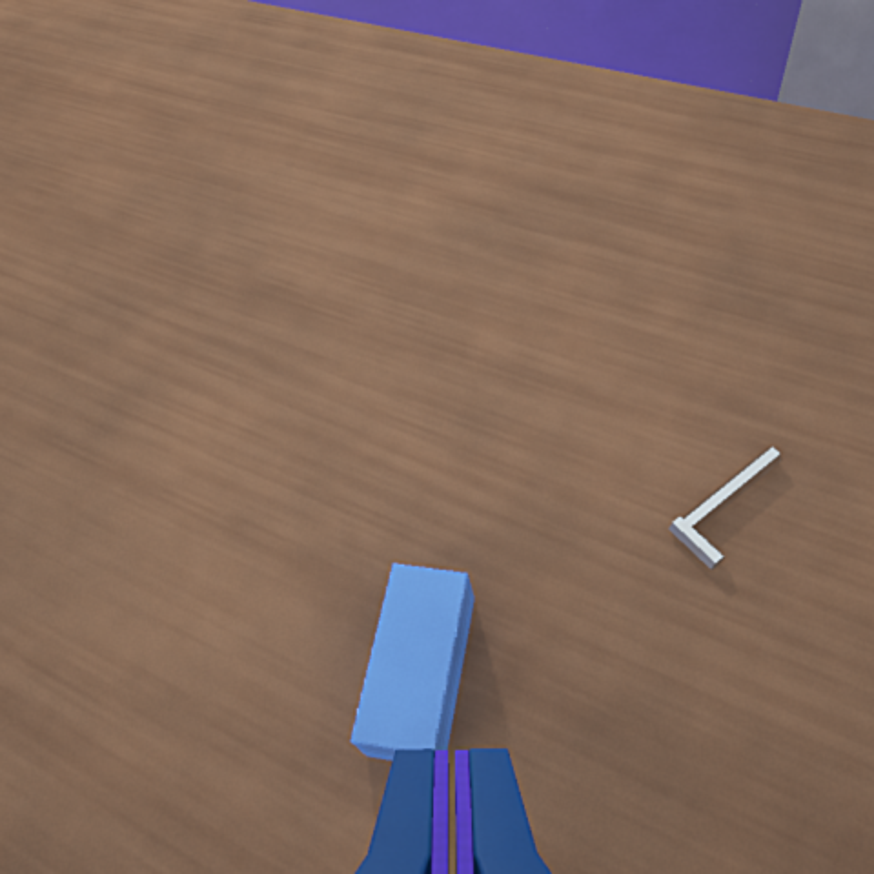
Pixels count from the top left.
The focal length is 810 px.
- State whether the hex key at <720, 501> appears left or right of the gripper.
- right
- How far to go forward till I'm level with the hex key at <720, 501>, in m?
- roughly 0.141 meters
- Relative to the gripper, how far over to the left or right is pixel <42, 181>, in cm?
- left by 19.8 centimeters
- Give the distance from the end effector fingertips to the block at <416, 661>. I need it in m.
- roughly 0.107 meters
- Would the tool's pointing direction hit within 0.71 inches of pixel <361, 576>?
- no
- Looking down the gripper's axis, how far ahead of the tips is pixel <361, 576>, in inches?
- roughly 5.7 inches
